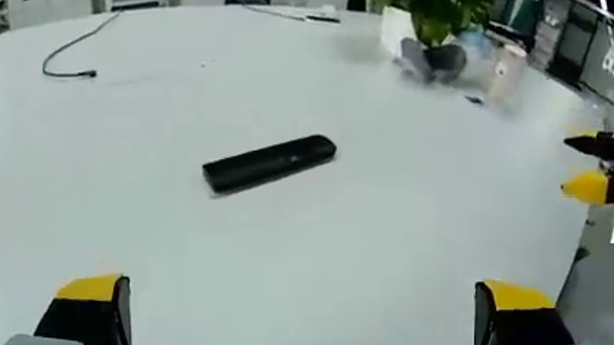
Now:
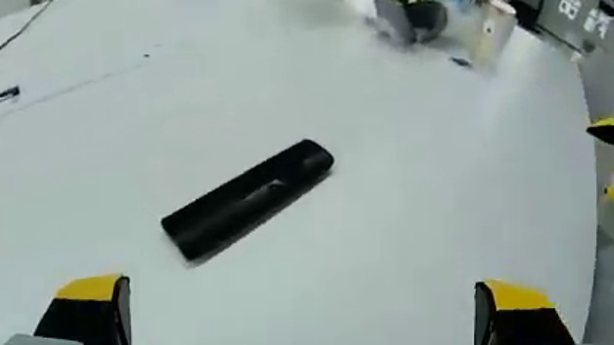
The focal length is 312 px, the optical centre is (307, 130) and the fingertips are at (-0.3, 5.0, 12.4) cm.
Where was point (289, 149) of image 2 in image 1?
[305, 138]
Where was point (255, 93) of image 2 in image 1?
[287, 102]
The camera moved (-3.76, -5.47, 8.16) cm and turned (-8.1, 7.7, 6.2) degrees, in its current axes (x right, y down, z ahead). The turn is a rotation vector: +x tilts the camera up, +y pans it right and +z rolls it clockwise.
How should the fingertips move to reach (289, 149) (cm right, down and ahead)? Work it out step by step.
In image 1: (305, 138)
Lens distortion: small
With the camera's turn undone = (305, 138) rotated by (8.1, -7.7, -6.2) degrees = (261, 96)
Parallax in y = 96 − 149 = -53 px
Pixels from centre = 96 − 130 = -34 px
Depth = (focal length × move down − pixels from centre × move ahead) / parallax = (312 × (-5.47) − (-34) × 8.16) / (-53) = (-1706.64 − (-277.44)) / (-53) = -1429.2 / (-53) = 27.0 cm
Right of the camera = (x − centre x) × depth / focal length = (289 − 307) × 27.0 / 312 = -1.6 cm
Down from the camera = (y − centre y) × depth / focal length = (149 − 130) × 27.0 / 312 = 1.6 cm
Offset = (right, down, depth) − fingertips = (-1.6, 1.6, 27.0) − (-0.3, 5.0, 12.4) = (-1.3, -3.4, 14.6) cm
If I closed now, would that point be between the fingertips? no
